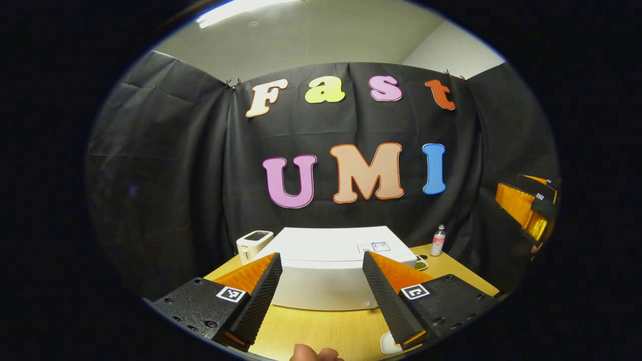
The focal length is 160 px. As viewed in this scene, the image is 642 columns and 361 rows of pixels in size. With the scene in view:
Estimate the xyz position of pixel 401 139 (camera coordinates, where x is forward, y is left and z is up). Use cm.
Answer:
(69.4, -39.2, 25.6)

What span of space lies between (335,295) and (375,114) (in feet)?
2.81

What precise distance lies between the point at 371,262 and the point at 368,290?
0.28 meters

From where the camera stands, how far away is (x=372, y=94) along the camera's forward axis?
707mm

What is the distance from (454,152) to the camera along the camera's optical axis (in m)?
0.61

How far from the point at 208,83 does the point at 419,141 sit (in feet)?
4.28

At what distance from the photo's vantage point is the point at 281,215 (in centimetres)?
79.1

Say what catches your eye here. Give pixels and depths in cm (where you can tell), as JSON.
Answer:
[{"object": "small bottle", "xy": [438, 240], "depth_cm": 54.1}, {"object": "wooden table", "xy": [321, 331]}, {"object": "small white appliance", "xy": [253, 244], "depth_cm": 56.8}, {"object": "white microwave", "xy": [321, 271], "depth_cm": 30.4}]

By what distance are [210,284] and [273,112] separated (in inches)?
36.28

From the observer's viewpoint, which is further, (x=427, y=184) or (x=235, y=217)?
(x=235, y=217)

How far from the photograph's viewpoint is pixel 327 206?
2.470 feet

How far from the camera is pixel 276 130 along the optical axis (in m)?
0.78

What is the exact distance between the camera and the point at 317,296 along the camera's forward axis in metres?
0.31

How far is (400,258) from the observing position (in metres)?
0.30

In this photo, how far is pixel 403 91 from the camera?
67.7cm

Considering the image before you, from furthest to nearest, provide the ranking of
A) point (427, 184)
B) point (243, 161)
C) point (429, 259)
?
point (243, 161) → point (427, 184) → point (429, 259)

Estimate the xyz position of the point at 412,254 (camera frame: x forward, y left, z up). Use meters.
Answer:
(0.305, -0.215, -0.189)

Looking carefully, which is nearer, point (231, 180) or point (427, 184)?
point (427, 184)
